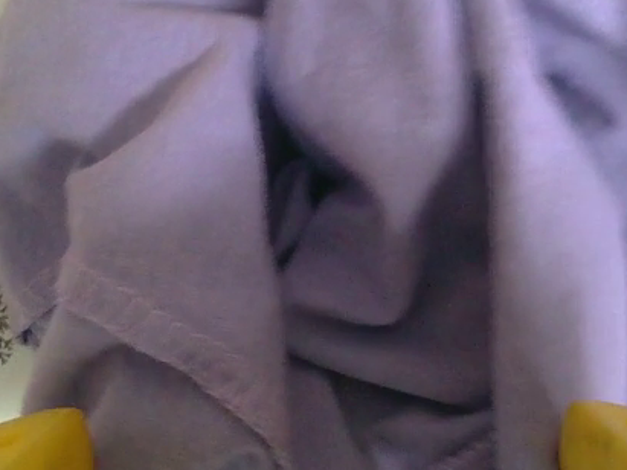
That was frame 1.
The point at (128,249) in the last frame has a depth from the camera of 10 cm.
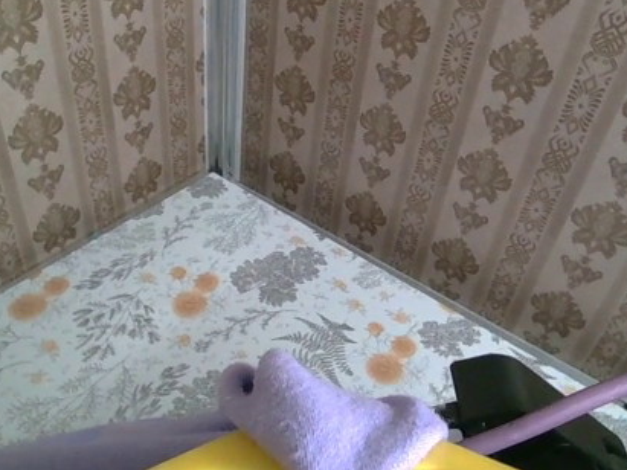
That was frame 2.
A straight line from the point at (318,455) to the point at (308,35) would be 73 cm long.
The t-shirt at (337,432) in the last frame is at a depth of 8 cm.
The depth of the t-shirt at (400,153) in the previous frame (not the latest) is 11 cm.
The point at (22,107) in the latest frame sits 63 cm from the camera.
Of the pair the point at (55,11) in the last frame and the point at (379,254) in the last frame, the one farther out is the point at (379,254) in the last frame.
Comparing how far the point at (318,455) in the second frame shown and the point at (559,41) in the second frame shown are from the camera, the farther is the point at (559,41) in the second frame shown.
